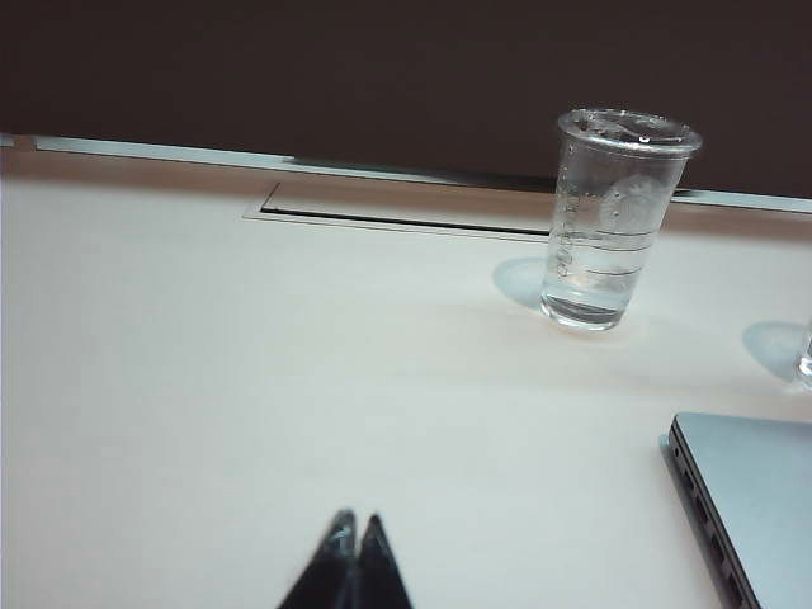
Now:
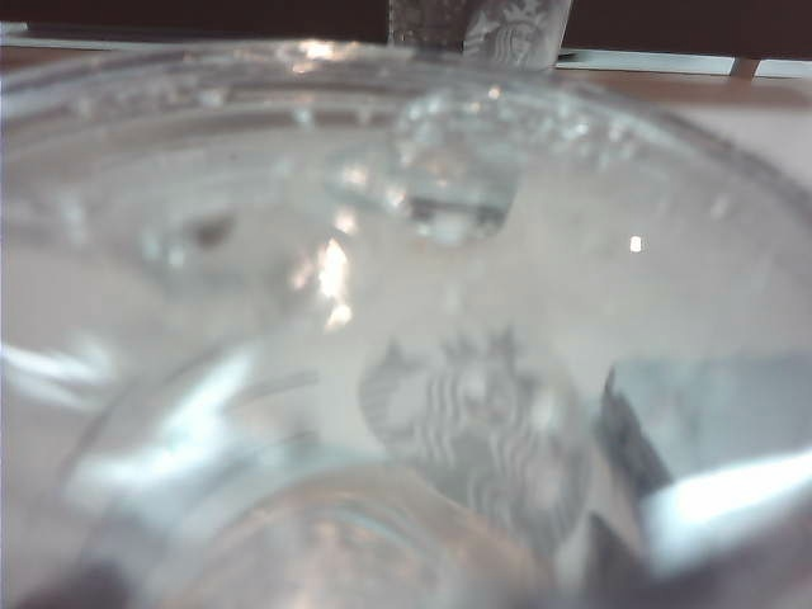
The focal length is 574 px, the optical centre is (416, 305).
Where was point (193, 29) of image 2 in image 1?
[410, 170]
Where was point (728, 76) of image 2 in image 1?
out of view
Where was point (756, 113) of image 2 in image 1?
out of view
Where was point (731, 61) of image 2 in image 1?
out of view
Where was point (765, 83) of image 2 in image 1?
out of view
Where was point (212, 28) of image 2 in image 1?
[423, 170]
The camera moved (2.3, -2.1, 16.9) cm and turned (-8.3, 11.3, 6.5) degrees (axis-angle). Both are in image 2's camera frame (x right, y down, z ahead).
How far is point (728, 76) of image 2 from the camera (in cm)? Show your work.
Match in image 1: out of view, so can't triangulate
Estimated depth ≈ 61.0 cm
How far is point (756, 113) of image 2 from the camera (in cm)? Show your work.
Match in image 1: out of view, so can't triangulate
Estimated depth ≈ 51.3 cm
